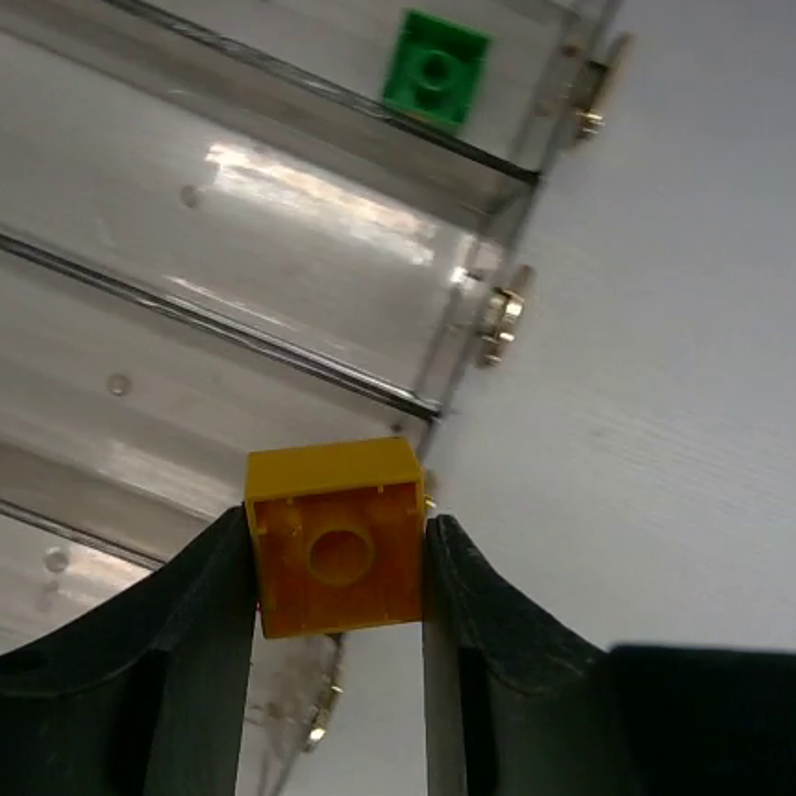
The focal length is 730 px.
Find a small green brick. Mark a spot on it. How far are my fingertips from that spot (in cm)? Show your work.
Where the fingertips would meet: at (334, 529), depth ≈ 14.9 cm
Small green brick: at (435, 69), depth ≈ 25.9 cm
Forward = object depth − fingertip depth = 25.9 − 14.9 = 11.0 cm
Right of the fingertips ≈ 3.2 cm
Down from the fingertips ≈ -15.3 cm
Distance = √(forward² + right² + down²) = √(11.0² + 3.2² + (-15.3)²) = 19.1 cm
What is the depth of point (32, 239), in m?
0.278
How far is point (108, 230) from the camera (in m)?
0.279
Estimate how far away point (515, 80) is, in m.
0.277
